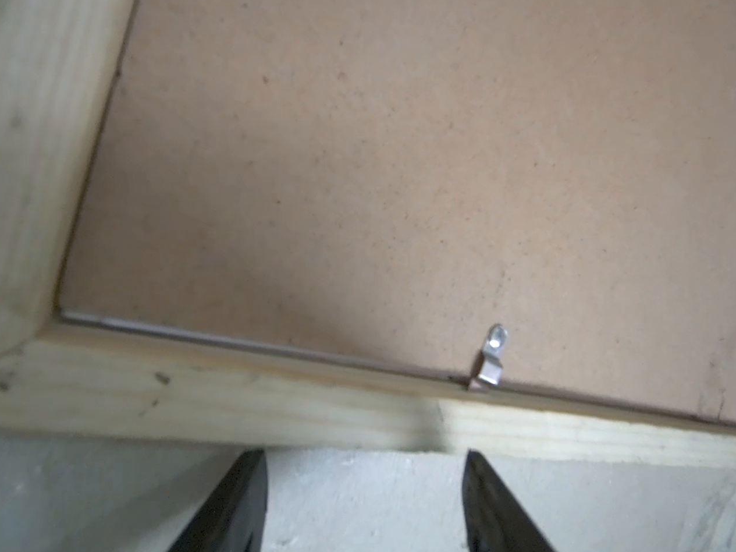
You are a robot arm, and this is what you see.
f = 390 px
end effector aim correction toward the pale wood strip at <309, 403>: Left 12 mm, up 16 mm.
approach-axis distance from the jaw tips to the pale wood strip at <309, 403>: 7 mm.
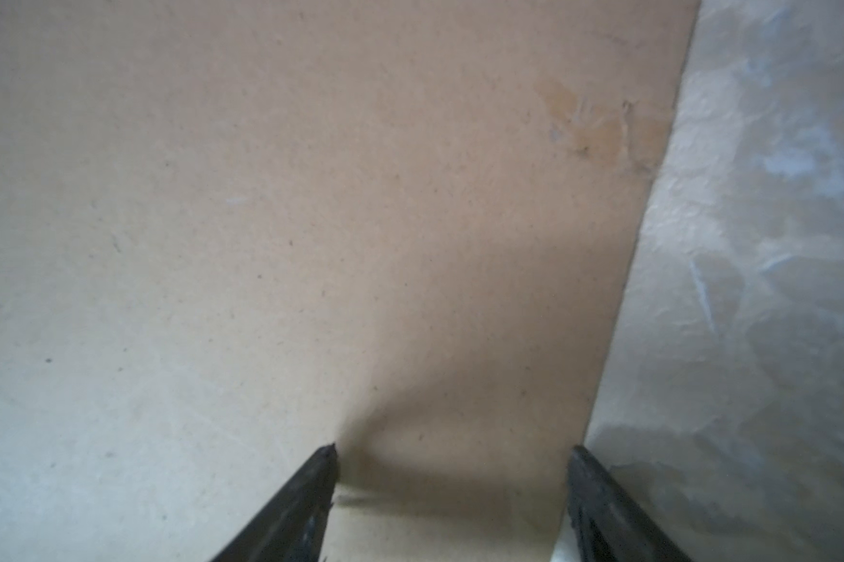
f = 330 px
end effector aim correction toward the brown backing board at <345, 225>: Left 32 mm, up 57 mm.
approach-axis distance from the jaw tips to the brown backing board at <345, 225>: 39 mm.
